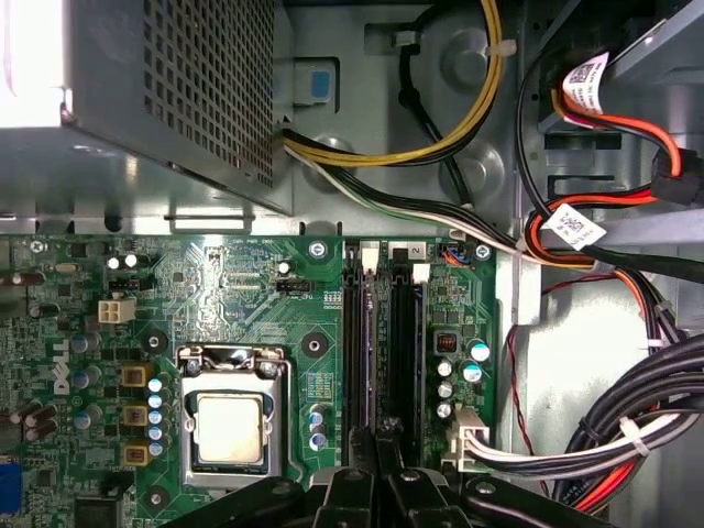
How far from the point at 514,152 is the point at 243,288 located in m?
0.139

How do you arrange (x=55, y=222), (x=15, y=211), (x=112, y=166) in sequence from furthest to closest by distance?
(x=55, y=222) > (x=15, y=211) > (x=112, y=166)

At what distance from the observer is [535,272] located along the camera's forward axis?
0.644ft

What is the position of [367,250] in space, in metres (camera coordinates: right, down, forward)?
(0.007, -0.008, 0.179)

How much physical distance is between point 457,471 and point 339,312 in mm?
82

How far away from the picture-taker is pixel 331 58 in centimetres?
20.4

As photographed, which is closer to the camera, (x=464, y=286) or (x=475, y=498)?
(x=475, y=498)

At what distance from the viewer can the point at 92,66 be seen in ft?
0.199

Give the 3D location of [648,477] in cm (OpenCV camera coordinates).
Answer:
(14.5, 10.1, 21.0)

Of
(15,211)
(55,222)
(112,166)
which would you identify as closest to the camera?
(112,166)

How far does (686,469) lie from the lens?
8.20 inches

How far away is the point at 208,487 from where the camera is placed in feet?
0.653

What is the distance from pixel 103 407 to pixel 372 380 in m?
0.129

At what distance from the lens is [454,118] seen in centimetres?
20.2

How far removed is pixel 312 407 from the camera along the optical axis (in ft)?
0.651

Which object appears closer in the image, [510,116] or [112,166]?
[112,166]

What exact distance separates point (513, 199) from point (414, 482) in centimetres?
14.0

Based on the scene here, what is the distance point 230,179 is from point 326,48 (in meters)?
0.116

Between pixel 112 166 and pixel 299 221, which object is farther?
pixel 299 221

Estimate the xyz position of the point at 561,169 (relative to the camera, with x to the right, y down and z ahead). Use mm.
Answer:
(95, -45, 195)

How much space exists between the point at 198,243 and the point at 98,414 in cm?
9.5

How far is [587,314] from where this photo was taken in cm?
20.6

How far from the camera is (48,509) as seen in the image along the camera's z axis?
20.9 cm
